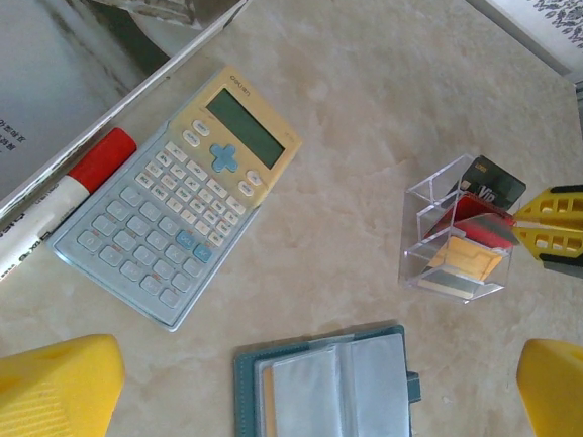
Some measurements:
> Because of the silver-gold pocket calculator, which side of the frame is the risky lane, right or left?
Left.
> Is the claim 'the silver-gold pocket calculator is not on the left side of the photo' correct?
No.
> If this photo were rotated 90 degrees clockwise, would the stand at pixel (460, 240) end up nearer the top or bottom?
Bottom.
